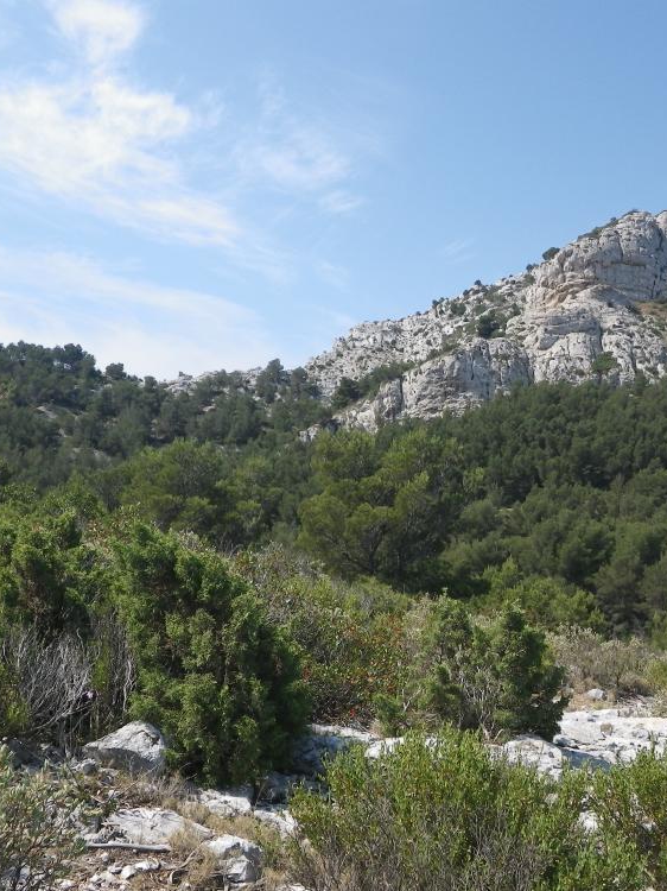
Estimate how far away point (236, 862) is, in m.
3.299
